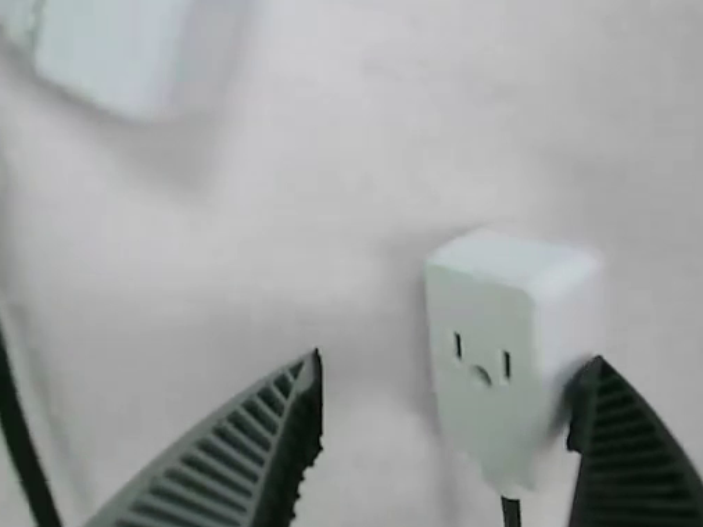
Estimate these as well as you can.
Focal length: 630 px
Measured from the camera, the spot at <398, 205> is 115 mm away.
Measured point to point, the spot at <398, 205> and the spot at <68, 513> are 111 mm apart.
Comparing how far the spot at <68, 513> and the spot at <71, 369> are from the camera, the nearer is the spot at <71, 369>.
